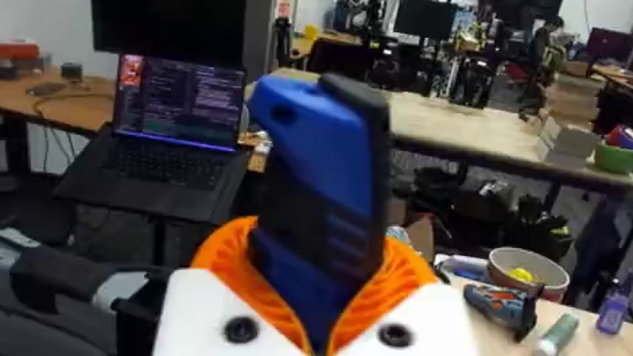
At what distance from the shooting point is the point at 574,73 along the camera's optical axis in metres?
2.62

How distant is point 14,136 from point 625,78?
4969mm

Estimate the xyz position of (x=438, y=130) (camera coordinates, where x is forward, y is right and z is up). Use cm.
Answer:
(210.4, 51.5, 20.2)

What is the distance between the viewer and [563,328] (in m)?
0.79

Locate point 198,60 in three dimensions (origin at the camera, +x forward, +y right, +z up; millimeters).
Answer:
(1107, -265, 264)

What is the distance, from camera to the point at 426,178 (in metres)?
2.63

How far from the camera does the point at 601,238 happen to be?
6.703 ft

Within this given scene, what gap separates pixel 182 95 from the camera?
112.2cm

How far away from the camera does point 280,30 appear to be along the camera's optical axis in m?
2.98

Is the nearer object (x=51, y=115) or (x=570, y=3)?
(x=51, y=115)

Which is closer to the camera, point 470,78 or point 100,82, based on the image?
point 100,82

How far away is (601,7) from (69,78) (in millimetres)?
5648

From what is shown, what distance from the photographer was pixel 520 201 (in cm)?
246.8

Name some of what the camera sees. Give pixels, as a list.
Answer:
- screwdriver (321, 193)
- bucket (527, 277)

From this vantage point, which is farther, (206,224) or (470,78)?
(470,78)

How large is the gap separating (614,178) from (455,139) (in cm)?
59.8

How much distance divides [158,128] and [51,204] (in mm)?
761

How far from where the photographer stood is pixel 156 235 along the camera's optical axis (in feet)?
3.97
